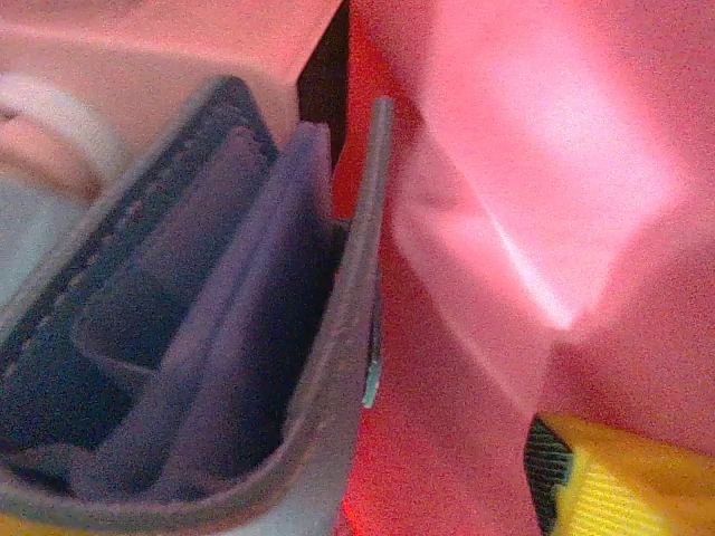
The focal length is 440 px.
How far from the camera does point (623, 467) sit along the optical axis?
6.7 centimetres

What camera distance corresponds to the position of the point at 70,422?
0.068 metres

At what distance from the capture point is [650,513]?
57 mm

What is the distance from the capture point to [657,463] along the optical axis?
0.230ft

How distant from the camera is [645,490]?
0.061 metres

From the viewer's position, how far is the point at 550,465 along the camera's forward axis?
84 millimetres

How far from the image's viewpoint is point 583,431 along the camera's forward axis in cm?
8.0

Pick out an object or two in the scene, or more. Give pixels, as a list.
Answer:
- dark blue book [168, 369]

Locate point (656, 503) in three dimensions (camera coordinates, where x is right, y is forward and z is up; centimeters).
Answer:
(4.1, 5.8, -3.1)

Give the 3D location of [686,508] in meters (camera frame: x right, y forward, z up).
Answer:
(0.044, 0.057, -0.031)

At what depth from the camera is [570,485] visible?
0.251 ft
